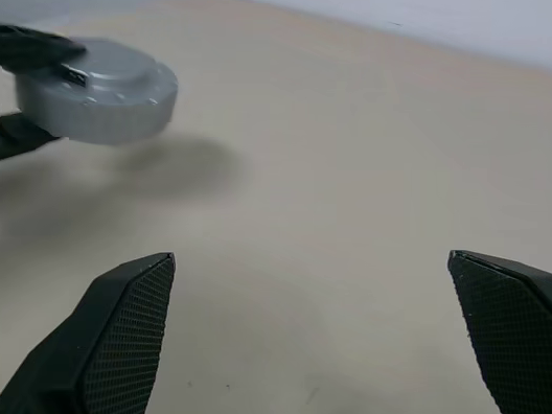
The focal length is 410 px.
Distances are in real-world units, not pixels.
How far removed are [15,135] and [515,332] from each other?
0.789ft

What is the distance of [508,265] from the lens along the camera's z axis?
0.084 meters

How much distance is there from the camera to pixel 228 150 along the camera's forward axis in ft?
1.134

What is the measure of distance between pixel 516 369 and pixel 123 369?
71 millimetres

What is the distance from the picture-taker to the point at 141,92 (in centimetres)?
22.4

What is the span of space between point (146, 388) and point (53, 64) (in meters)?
0.192

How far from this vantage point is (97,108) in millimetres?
209

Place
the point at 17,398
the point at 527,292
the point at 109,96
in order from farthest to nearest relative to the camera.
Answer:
1. the point at 109,96
2. the point at 527,292
3. the point at 17,398

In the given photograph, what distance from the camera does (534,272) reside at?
3.06 inches

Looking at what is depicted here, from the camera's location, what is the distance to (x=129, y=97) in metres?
0.217

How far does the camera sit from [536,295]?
72 millimetres

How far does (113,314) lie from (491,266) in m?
0.075

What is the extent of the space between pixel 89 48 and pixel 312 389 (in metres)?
0.213

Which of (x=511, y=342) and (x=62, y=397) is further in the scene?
(x=511, y=342)

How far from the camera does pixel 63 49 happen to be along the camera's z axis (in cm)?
21.0

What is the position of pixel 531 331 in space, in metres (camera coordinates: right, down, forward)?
(0.045, 0.022, 0.072)

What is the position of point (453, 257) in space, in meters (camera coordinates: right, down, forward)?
(0.044, 0.013, 0.102)

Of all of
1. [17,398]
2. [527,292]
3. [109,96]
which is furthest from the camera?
[109,96]

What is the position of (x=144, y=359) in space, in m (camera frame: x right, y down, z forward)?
(-0.026, 0.030, 0.079)

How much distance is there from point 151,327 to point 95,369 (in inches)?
1.01

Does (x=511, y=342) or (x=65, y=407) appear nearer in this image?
(x=65, y=407)

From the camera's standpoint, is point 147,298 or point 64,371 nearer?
point 64,371

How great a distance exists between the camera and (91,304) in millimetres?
69
